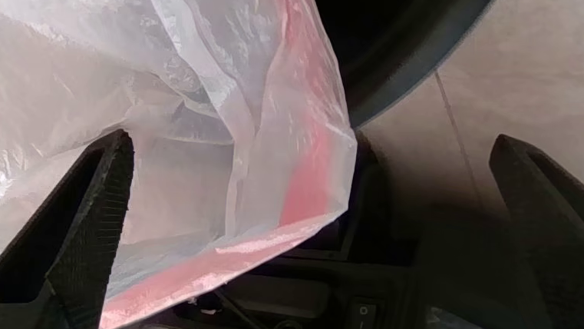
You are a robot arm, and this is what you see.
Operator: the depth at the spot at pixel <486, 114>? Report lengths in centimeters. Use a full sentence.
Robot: In camera coordinates, the spot at pixel <486, 114> has a depth of 45 cm.
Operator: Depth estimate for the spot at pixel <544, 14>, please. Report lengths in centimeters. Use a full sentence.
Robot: The distance between the lens and the spot at pixel <544, 14> is 37 cm.
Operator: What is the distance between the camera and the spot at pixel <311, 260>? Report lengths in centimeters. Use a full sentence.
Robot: In this image, the depth of the spot at pixel <311, 260> is roughly 41 cm.
